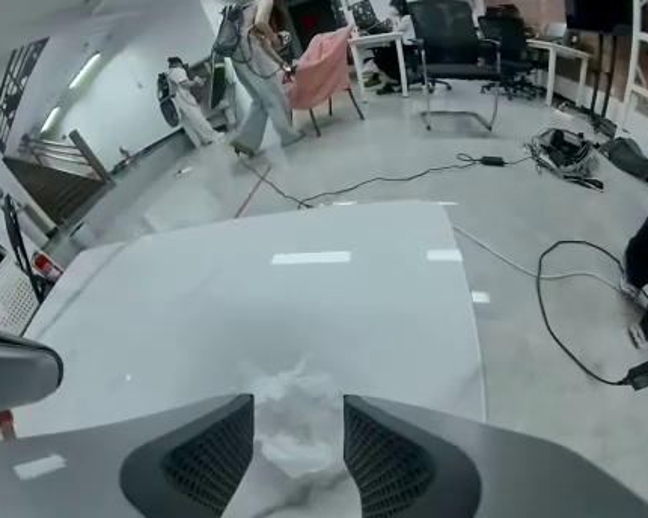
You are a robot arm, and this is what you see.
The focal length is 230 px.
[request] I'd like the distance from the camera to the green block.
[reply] Not found.
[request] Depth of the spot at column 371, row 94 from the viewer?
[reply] Roughly 2.772 m.
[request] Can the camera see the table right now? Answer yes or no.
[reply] Yes.
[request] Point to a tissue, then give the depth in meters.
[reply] column 297, row 441, 0.124 m
